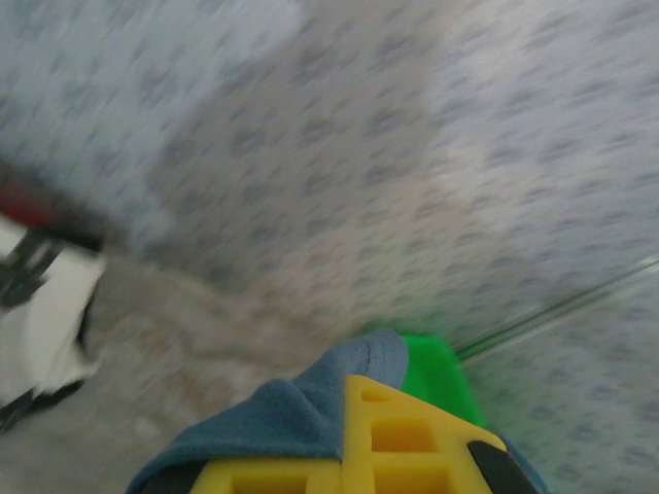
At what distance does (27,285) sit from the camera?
0.436 meters

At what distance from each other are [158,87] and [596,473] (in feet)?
3.178

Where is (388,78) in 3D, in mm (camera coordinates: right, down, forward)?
(62, -193, 461)

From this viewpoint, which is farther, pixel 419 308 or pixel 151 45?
pixel 419 308

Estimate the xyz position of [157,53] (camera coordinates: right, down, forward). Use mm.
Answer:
(-183, -200, 412)

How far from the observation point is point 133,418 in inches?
20.45

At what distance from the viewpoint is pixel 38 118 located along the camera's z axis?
453 mm

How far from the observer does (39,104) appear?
43.9 centimetres

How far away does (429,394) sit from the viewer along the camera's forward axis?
1000 millimetres

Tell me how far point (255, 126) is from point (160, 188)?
0.549 feet

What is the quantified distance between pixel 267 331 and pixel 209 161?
36.1 cm

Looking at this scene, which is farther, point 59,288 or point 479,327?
point 479,327

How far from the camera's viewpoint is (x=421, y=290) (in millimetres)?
814

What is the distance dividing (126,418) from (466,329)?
29.33 inches

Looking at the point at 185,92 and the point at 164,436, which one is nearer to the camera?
the point at 185,92

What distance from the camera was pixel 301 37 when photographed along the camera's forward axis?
0.415 metres

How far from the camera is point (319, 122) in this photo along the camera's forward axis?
0.495 meters

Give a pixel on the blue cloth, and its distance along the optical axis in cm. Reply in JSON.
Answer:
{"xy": [278, 417], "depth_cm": 7.1}
